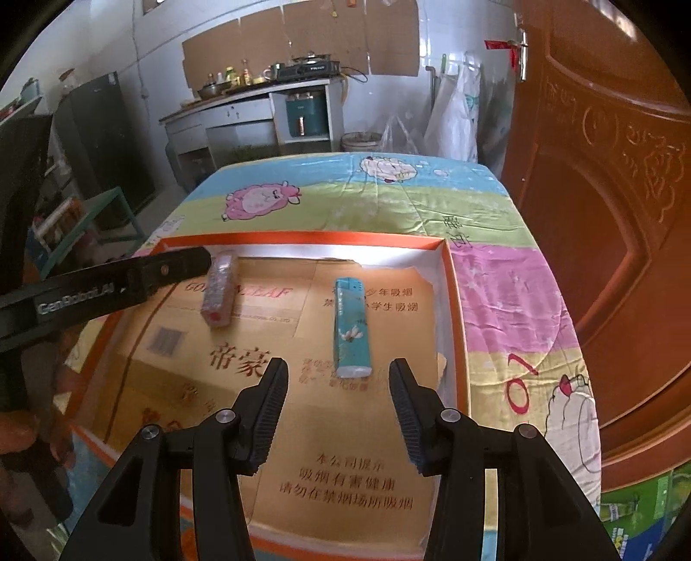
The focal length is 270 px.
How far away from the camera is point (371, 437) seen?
14.2cm

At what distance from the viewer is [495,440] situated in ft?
0.216

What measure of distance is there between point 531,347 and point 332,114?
5.025 feet

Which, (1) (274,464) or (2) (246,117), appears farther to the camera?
(2) (246,117)

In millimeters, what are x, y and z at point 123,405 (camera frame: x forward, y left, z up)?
(155, 184, -93)

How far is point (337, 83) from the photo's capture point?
119.9 cm

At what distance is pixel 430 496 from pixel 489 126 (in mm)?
1547

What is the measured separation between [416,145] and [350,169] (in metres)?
0.982

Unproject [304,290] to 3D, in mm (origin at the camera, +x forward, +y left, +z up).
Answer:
(221, 30, 4)

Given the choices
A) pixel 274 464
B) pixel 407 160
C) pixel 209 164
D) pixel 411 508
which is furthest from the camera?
pixel 209 164

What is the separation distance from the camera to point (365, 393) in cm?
16.0

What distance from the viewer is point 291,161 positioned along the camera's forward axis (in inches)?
17.24

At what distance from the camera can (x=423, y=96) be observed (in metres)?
1.374

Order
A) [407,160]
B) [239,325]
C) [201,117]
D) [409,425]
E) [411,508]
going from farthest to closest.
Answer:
[201,117], [407,160], [239,325], [411,508], [409,425]

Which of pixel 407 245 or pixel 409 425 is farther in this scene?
pixel 407 245

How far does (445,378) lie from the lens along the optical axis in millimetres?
160

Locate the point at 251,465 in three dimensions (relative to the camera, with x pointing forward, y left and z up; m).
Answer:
(0.063, 0.026, -0.049)

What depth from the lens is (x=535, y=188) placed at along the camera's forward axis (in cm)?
55.0

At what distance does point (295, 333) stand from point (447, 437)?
141 millimetres

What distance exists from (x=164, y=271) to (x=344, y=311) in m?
0.120

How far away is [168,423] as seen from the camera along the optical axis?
148 millimetres

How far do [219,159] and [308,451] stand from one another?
76.24 inches

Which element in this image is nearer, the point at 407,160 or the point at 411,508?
the point at 411,508
